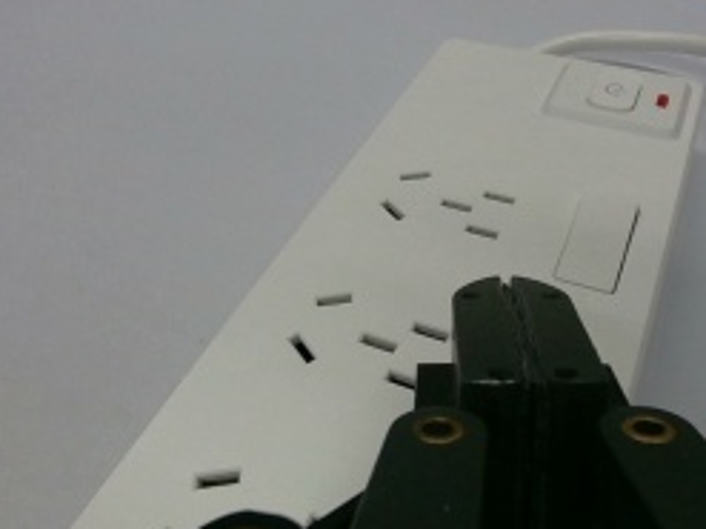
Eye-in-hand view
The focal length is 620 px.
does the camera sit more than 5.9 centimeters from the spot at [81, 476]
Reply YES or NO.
YES

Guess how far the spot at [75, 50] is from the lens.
around 28.5 centimeters

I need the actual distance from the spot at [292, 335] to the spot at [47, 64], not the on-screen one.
around 20.7 centimeters

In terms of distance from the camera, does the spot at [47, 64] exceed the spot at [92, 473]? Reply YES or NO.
YES

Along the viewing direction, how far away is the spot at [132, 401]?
around 15.7 centimeters

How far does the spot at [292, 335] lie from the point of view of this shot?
around 13.3 centimeters

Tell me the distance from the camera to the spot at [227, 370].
around 13.0 centimeters

